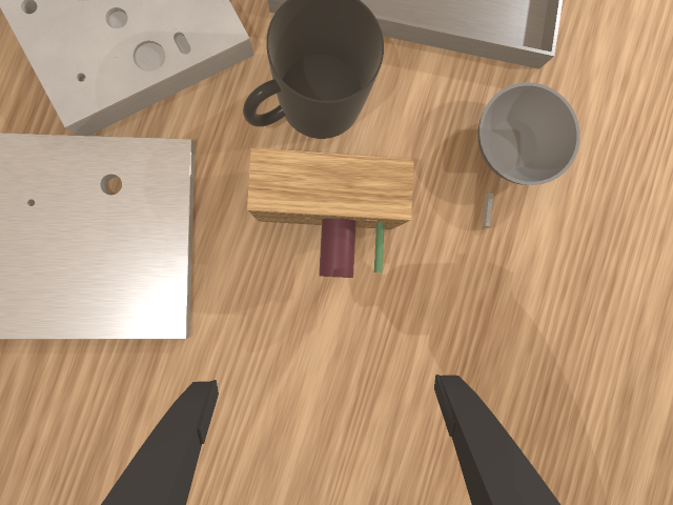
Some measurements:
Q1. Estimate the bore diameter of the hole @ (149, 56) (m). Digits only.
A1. 0.026

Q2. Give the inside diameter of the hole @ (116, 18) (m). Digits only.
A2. 0.018

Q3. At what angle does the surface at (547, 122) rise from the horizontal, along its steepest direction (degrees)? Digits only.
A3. 53

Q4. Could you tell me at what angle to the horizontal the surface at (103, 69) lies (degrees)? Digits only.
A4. 0

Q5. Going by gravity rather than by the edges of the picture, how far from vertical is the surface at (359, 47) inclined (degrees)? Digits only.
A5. 2

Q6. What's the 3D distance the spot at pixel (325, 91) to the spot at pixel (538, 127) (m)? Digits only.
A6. 0.198

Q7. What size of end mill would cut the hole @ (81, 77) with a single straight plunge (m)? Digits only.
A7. 0.007

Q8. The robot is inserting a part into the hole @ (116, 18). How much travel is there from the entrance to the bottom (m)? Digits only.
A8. 0.005

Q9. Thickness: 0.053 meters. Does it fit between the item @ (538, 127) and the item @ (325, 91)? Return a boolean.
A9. True

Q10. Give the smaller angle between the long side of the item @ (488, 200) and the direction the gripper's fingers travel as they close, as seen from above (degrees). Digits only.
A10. 82

